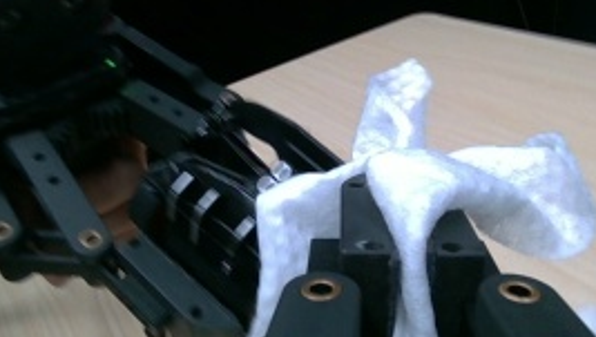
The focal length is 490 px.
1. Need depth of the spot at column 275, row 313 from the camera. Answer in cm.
6.3 cm
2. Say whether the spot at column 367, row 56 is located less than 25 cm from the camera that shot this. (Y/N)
N
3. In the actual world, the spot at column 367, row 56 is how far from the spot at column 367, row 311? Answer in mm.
532 mm
